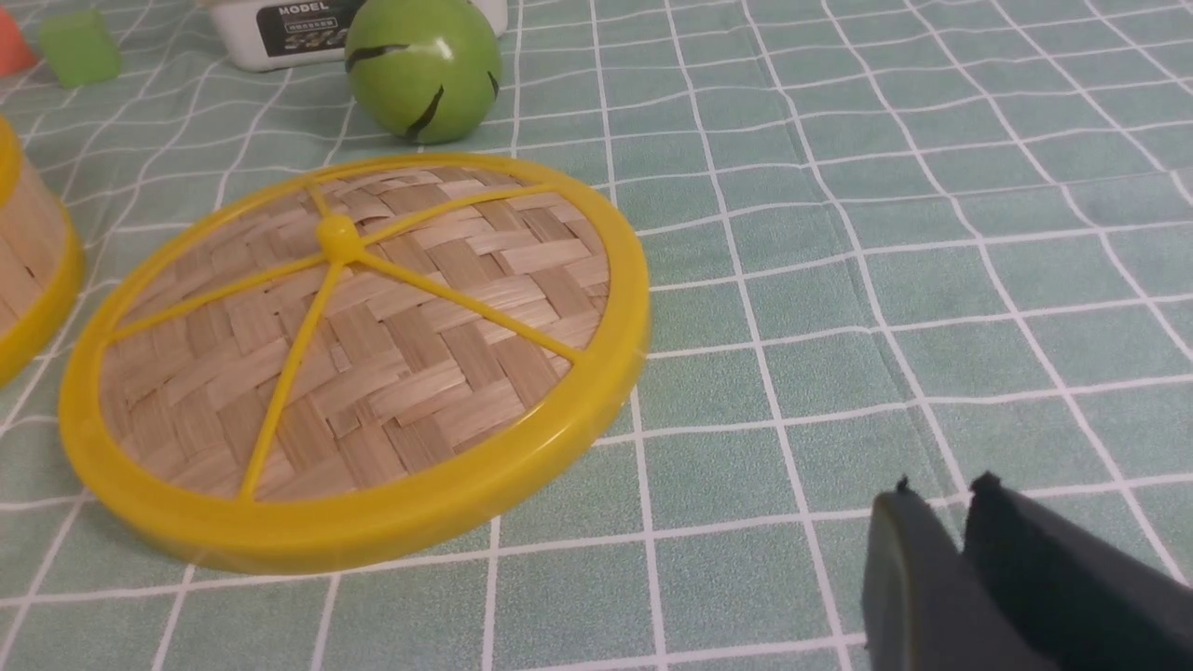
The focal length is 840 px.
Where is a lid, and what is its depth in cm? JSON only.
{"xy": [373, 354], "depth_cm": 28.3}
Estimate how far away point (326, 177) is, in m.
0.399
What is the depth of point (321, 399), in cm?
27.5
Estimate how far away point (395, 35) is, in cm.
39.3
